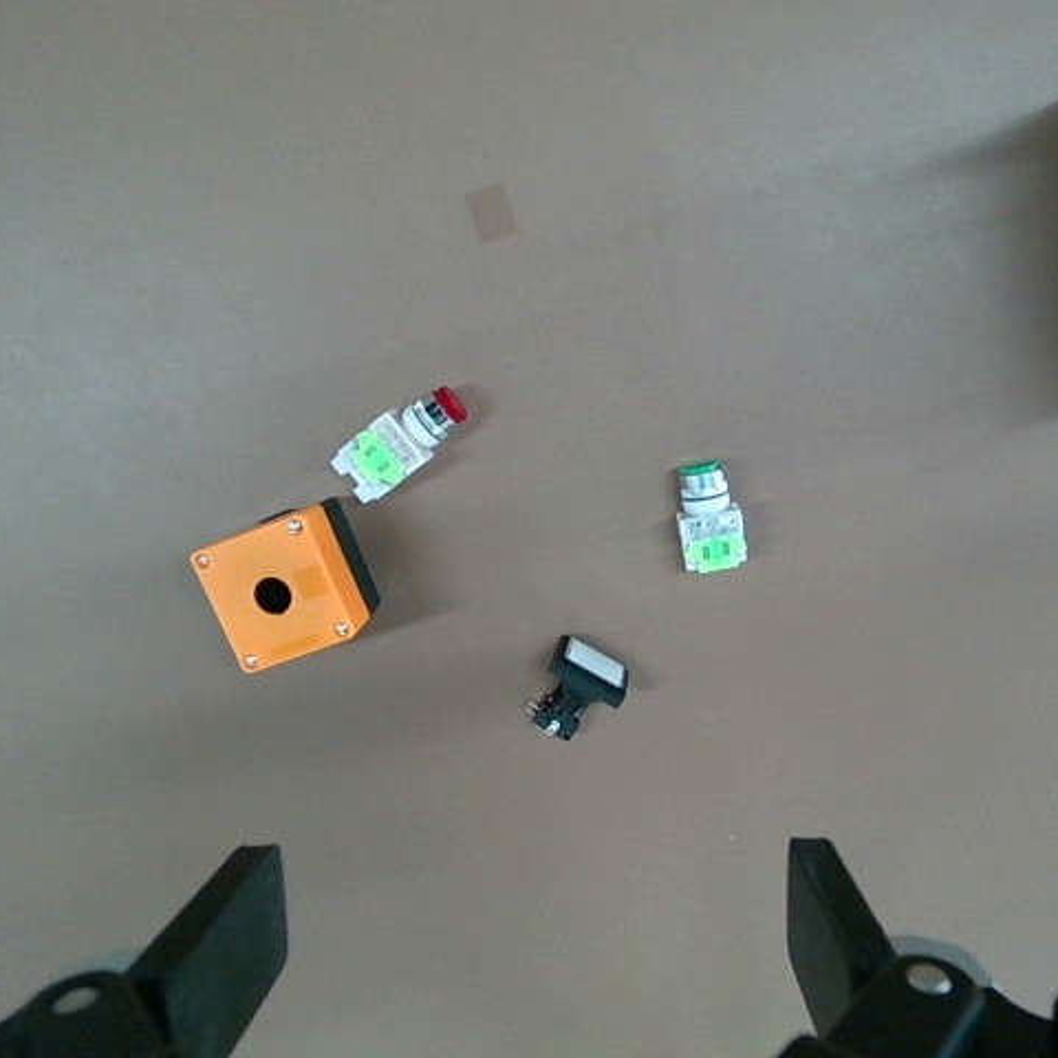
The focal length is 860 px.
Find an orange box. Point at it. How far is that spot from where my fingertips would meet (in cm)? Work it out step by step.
Where the fingertips would meet: at (541, 861), depth ≈ 16.4 cm
Orange box: at (287, 585), depth ≈ 48.2 cm
Ahead = object depth - fingertip depth = 48.2 - 16.4 = 31.8 cm
Right of the fingertips ≈ -16.4 cm
Down from the fingertips ≈ -3.6 cm
Total distance = √(ahead² + right² + down²) = √(31.8² + (-16.4)² + (-3.6)²) = 36.0 cm
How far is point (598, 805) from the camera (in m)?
0.578
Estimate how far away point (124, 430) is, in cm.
52.2
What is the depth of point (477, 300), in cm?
50.5
